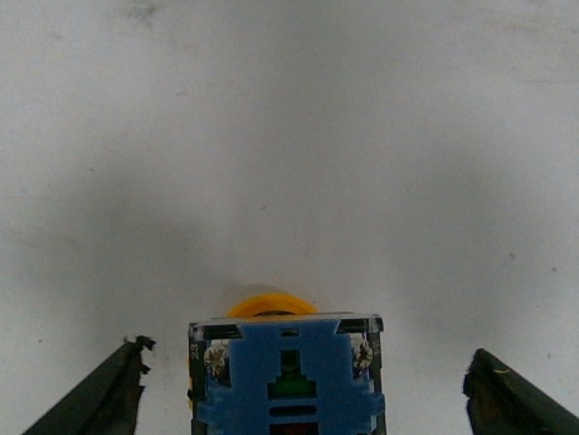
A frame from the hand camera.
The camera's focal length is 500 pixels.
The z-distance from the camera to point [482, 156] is 0.17 metres.
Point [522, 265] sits 0.17 metres from the camera.
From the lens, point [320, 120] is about 0.17 metres away.
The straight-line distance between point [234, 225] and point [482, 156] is 0.09 metres.
